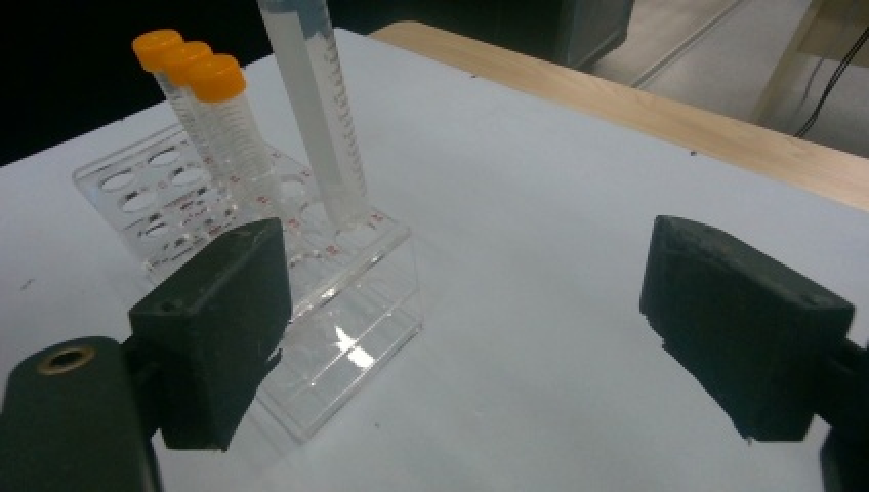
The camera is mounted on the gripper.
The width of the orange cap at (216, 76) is 2.2 cm.
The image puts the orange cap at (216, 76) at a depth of 17.2 cm.
